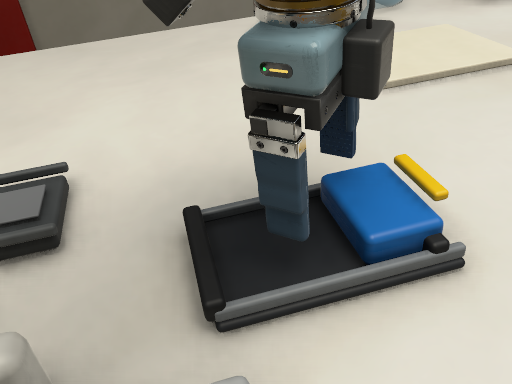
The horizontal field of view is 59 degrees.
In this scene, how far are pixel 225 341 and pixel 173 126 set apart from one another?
333mm

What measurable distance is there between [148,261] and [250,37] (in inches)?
7.79

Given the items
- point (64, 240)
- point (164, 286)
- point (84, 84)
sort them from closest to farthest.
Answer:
point (164, 286), point (64, 240), point (84, 84)

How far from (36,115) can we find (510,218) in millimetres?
588

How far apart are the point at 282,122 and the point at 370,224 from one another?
0.112m

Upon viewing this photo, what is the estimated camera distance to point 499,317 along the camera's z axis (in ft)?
0.923

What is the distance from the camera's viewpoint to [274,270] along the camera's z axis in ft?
1.056

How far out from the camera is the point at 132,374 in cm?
27.1

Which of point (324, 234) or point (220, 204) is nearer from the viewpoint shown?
point (324, 234)

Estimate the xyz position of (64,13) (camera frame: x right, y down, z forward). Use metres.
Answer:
(-1.078, -1.005, 2.526)

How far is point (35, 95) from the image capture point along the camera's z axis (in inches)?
27.23

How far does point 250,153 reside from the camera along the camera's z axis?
48.2 centimetres

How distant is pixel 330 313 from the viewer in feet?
0.970

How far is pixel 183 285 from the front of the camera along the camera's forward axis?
0.329 m

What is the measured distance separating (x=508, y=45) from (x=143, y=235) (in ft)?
2.059

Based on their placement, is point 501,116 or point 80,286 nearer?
point 80,286

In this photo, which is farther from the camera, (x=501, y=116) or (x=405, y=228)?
(x=501, y=116)

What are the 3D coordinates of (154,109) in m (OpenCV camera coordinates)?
(-0.137, -0.111, 0.605)

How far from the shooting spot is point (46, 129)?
1.909ft

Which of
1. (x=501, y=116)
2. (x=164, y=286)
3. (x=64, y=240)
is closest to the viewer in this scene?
(x=164, y=286)

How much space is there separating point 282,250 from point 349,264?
0.051 meters

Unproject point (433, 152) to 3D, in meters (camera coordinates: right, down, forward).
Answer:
(0.178, -0.040, 0.450)

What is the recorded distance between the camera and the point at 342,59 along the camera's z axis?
9.87 inches
